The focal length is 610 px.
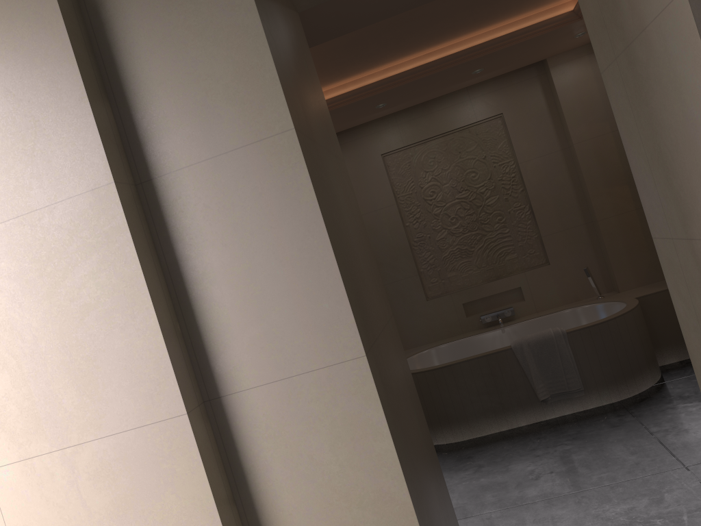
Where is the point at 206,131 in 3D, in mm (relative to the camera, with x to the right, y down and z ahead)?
(-392, -357, 1653)

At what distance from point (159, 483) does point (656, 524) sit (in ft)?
6.72

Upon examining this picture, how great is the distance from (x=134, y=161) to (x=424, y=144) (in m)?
3.79

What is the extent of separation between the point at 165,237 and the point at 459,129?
3.89m

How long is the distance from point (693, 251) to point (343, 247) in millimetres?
1095

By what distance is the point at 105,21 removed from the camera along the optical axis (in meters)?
1.68

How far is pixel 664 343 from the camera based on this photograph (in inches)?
175

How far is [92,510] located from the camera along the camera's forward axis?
164 centimetres

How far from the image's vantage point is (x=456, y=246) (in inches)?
205

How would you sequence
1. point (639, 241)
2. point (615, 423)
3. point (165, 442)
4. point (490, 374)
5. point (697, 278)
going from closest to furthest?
point (165, 442)
point (697, 278)
point (615, 423)
point (490, 374)
point (639, 241)

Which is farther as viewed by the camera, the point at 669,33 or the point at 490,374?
the point at 490,374

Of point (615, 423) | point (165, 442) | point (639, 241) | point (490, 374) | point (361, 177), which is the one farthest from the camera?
point (361, 177)

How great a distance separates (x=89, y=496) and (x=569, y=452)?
2.72 m

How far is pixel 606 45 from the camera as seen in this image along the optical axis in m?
2.08

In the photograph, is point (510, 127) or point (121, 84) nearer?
point (121, 84)

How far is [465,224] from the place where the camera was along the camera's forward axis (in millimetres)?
5186

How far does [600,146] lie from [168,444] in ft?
14.0

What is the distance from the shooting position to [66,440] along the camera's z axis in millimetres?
1643

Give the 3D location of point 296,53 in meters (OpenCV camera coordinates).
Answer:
(-0.18, -0.70, 2.03)

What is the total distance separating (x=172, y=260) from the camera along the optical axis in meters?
1.69

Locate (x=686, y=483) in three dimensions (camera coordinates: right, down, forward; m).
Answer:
(1.52, 1.00, 2.75)

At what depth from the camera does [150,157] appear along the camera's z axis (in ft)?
5.52
